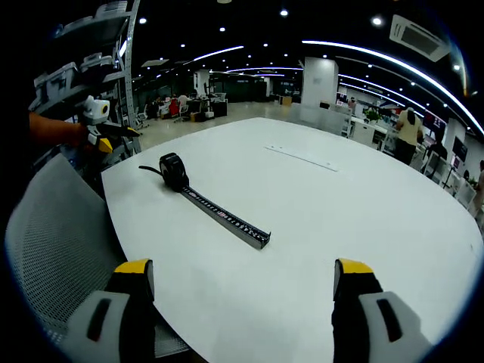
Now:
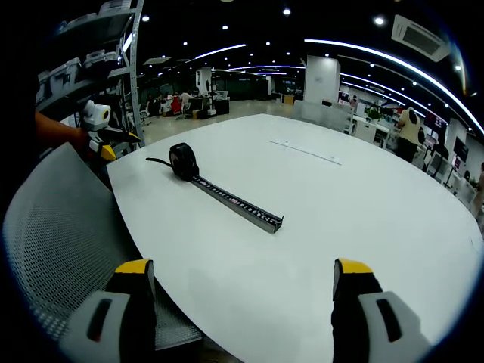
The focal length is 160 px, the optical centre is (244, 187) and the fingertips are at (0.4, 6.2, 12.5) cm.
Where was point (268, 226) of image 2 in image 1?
[255, 242]
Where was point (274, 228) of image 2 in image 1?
[261, 244]
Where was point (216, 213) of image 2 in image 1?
[204, 227]
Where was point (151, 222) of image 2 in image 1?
[141, 234]
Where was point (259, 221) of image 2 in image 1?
[246, 237]
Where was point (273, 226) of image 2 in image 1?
[260, 242]
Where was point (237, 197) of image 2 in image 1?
[225, 210]
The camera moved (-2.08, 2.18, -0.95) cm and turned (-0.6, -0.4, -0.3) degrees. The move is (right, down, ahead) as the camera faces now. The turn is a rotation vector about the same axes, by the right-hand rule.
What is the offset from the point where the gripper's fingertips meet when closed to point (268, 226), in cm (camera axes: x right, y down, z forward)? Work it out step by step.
Same point in image 1: (255, 242)
Lens distortion: too large to triangulate
Depth by eye ≈ 26.2 cm
Right of the camera ≈ 4.0 cm
Down from the camera ≈ 6.7 cm
Offset = (right, down, depth) − fingertips = (4.0, 6.7, 26.2) − (0.4, 6.2, 12.5) = (3.6, 0.5, 13.7) cm
Between the fingers? no
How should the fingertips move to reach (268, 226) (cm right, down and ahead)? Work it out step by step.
Same point in image 1: (255, 242)
Lens distortion: too large to triangulate
Depth by eye ≈ 26.1 cm
Right of the camera ≈ 4.1 cm
Down from the camera ≈ 6.6 cm
Offset = (right, down, depth) − fingertips = (4.1, 6.6, 26.1) − (0.4, 6.2, 12.5) = (3.7, 0.4, 13.6) cm
Between the fingers? no
